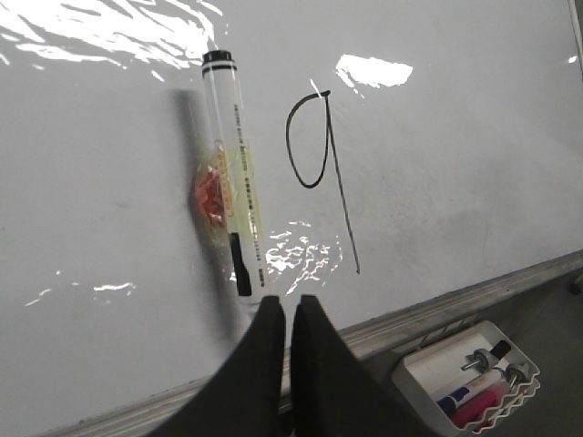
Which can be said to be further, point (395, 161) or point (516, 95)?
point (516, 95)

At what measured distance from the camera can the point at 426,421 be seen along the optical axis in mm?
460

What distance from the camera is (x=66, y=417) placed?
177 millimetres

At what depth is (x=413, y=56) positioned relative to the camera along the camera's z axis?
1.150ft

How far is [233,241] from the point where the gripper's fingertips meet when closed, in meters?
0.087

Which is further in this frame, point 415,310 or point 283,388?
point 415,310

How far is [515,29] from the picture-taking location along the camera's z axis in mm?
479

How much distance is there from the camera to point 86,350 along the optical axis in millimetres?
185

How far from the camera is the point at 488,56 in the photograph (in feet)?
1.425

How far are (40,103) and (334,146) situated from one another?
165 mm

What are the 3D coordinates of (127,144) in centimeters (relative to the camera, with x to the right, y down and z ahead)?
(-7.4, -2.5, 20.4)

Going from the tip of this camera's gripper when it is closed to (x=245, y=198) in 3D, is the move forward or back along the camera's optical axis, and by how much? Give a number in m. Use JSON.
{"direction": "forward", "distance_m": 0.083}

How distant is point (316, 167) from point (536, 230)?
30.3 centimetres

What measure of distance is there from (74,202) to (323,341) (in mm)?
141

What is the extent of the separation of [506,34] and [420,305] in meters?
0.311

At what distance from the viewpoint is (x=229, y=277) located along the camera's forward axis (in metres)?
0.228

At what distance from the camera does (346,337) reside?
0.265 m

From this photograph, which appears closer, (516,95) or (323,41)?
(323,41)

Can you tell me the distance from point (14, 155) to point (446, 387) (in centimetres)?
49.0

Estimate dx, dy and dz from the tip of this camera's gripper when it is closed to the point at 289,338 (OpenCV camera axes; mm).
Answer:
(-1, 40, 124)

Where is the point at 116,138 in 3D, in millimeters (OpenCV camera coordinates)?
(-78, -27, 201)

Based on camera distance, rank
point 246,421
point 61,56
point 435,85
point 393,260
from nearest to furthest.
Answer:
point 246,421 < point 61,56 < point 393,260 < point 435,85

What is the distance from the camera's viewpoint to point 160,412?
0.647 feet

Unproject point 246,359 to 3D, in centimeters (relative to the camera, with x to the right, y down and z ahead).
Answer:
(-0.8, 2.9, 8.2)

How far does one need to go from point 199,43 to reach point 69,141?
0.277 feet

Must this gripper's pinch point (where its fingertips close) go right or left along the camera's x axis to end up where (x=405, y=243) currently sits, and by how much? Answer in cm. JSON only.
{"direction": "right", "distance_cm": 8.1}

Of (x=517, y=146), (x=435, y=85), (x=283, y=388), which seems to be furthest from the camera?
(x=517, y=146)
